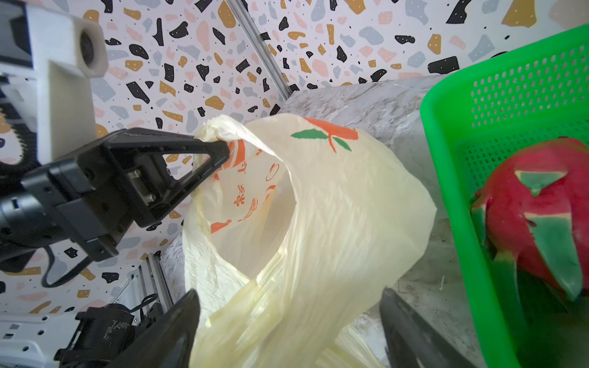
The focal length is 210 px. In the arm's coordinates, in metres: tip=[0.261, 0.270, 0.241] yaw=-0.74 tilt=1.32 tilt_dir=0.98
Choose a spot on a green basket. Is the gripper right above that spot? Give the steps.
Green basket: at (512, 102)
Going straight down, the gripper lands at: (389, 366)
Offset right in the image: about 0.263 m
Offset up in the image: about 0.241 m
Image right, in the arm's axes = (cos(yaw), sin(yaw)) = (cos(-0.74), sin(-0.74)) = (0.738, -0.674)
Image up, in the arm's axes = (-sin(yaw), cos(yaw)) = (0.674, 0.738)
Move = offset right * image right + offset up * image up = 0.263 * (0.738, -0.674) + 0.241 * (0.674, 0.738) = (0.357, 0.001) m
Target = tip + move = (0.261, 0.270) + (0.357, 0.001) = (0.618, 0.271) m
Length of the move = sqrt(0.357^2 + 0.001^2) = 0.357 m
Lined up (within 0.02 m)? 0.357 >= 0.02, so no
